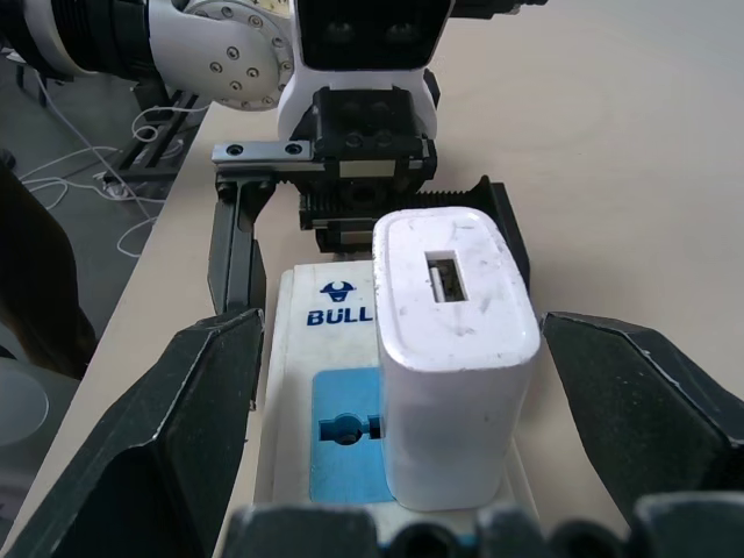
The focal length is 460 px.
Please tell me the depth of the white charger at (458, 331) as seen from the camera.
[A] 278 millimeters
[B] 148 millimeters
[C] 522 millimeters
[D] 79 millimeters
[D]
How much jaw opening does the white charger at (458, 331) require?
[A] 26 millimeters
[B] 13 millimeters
[A]
